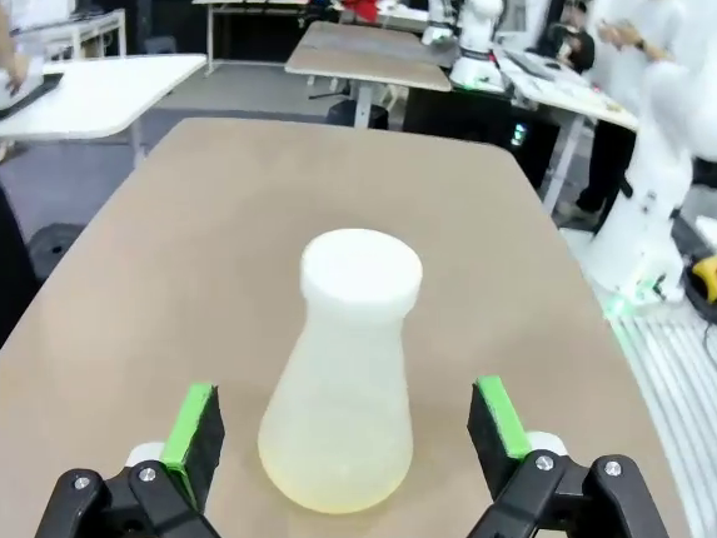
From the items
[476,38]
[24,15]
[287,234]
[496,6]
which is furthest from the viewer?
[24,15]

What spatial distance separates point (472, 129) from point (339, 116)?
2.428ft

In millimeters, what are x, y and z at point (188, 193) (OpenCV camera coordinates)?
(-217, -97, 545)

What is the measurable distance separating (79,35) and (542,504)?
3.848 metres

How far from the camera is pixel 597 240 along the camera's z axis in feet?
2.316

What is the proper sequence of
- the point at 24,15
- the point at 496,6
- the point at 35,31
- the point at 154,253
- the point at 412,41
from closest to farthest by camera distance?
the point at 154,253 → the point at 496,6 → the point at 412,41 → the point at 35,31 → the point at 24,15

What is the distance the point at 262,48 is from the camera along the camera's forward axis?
3.938m

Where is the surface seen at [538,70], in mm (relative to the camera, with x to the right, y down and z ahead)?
(871, -949, 1914)

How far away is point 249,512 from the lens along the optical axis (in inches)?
9.94

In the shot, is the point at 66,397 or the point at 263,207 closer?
the point at 66,397

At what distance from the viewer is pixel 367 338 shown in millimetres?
183

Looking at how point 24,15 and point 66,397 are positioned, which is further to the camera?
point 24,15

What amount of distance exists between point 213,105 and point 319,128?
2.851 metres

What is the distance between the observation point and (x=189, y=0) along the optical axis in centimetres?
361.9

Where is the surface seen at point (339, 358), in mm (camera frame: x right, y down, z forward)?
(-8, 38, 190)

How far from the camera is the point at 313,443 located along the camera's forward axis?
22.1 cm

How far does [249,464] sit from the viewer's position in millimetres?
280

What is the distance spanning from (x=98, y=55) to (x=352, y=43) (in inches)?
101.31

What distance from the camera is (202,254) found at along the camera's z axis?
0.450m

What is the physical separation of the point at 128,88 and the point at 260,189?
608mm

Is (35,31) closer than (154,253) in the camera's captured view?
No

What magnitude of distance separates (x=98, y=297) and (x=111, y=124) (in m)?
0.506

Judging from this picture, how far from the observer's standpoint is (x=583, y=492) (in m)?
0.090
